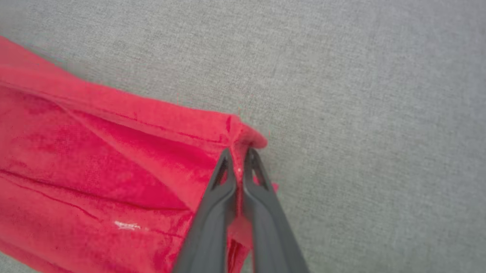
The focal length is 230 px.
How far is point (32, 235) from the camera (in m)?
0.160
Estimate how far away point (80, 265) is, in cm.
15.5
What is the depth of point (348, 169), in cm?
16.4
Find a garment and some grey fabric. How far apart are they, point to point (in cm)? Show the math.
Garment: pixel (73, 161), depth: about 17.7 cm
Grey fabric: pixel (375, 65), depth: about 18.4 cm
Difference in the image plane: about 24.7 cm
Depth difference = 18.4 - 17.7 = 0.7 cm
Distance = sqrt(difference in the image plane^2 + depth difference^2) = sqrt(24.7^2 + 0.7^2) = 24.7 cm
